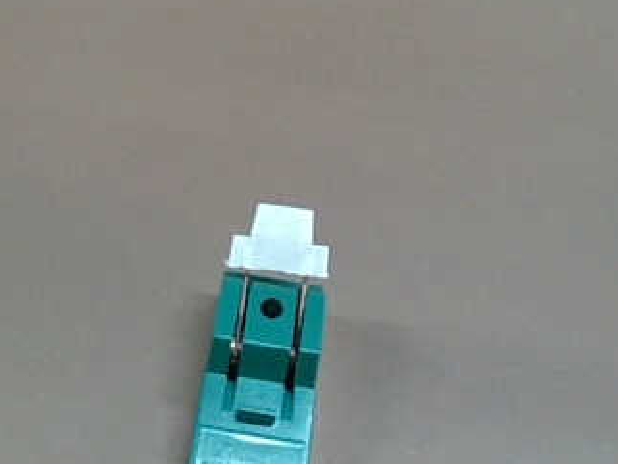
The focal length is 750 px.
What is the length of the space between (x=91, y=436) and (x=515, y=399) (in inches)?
7.04

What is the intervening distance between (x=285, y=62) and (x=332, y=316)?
0.166 meters

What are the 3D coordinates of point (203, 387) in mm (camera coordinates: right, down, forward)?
(-41, 59, 280)

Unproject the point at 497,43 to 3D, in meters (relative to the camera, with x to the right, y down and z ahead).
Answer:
(0.111, -0.113, 0.467)

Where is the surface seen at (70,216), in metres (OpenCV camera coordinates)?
(-0.115, -0.008, 0.350)

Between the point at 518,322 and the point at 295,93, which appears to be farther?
the point at 295,93

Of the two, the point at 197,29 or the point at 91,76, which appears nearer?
the point at 91,76

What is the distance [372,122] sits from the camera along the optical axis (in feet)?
1.357

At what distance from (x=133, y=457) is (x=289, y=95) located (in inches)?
8.58

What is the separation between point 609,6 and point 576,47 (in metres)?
0.052

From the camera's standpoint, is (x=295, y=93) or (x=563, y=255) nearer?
(x=563, y=255)

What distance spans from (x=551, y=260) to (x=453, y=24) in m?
0.173

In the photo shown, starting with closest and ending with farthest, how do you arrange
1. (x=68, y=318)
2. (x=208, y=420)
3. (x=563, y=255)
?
(x=208, y=420)
(x=68, y=318)
(x=563, y=255)

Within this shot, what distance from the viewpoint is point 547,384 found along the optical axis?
0.335m

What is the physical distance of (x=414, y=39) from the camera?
1.504ft

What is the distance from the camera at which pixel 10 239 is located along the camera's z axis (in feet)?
1.106

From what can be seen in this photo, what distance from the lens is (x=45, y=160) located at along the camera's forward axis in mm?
367

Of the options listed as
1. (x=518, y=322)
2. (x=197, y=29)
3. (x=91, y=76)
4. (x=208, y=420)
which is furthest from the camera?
(x=197, y=29)

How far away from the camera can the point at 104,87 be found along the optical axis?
1.320 ft

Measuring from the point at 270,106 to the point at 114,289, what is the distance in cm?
14.0

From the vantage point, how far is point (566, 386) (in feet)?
1.100

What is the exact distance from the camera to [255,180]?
379 millimetres

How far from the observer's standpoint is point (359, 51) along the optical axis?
0.446 m
